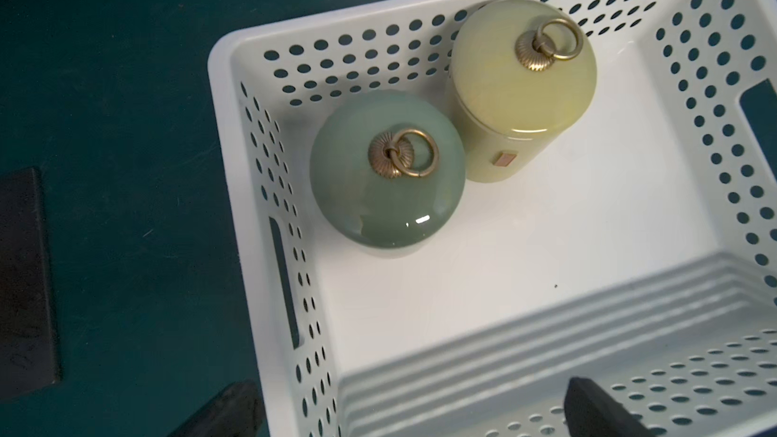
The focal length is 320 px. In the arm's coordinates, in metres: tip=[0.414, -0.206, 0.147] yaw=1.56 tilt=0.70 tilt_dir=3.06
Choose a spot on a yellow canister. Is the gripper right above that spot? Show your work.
Yellow canister: pixel (522, 67)
Spot straight below the gripper: (403, 329)
Gap right in the picture ≈ 0.059 m
Gap up in the picture ≈ 0.130 m
Picture right, in the arm's axes = (cos(yaw), sin(yaw)) = (cos(1.56), sin(1.56)) = (0.011, 1.000)
Picture up, in the arm's axes = (-sin(yaw), cos(yaw)) = (-1.000, 0.011)
Move = gap right × picture right + gap up × picture up = 0.059 × (0.011, 1.000) + 0.130 × (-1.000, 0.011) = (-0.129, 0.060) m
Goal = tip + move = (0.414, -0.206) + (-0.129, 0.060) = (0.285, -0.146) m
Distance to move = √((-0.129)² + 0.060²) = 0.142 m
Lined up (within 0.02 m)? 0.142 ≥ 0.02, so no
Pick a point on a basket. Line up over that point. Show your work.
Basket: pixel (664, 266)
Spot straight below the gripper: (403, 329)
Gap right in the picture ≈ 0.199 m
Gap up in the picture ≈ 0.040 m
Picture right, in the arm's axes = (cos(yaw), sin(yaw)) = (cos(1.56), sin(1.56)) = (0.011, 1.000)
Picture up, in the arm's axes = (-sin(yaw), cos(yaw)) = (-1.000, 0.011)
Move = gap right × picture right + gap up × picture up = 0.199 × (0.011, 1.000) + 0.040 × (-1.000, 0.011) = (-0.038, 0.199) m
Goal = tip + move = (0.414, -0.206) + (-0.038, 0.199) = (0.376, -0.007) m
Distance to move = √((-0.038)² + 0.199²) = 0.203 m
Lined up before moving (within 0.02 m)? 0.203 ≥ 0.02, so no
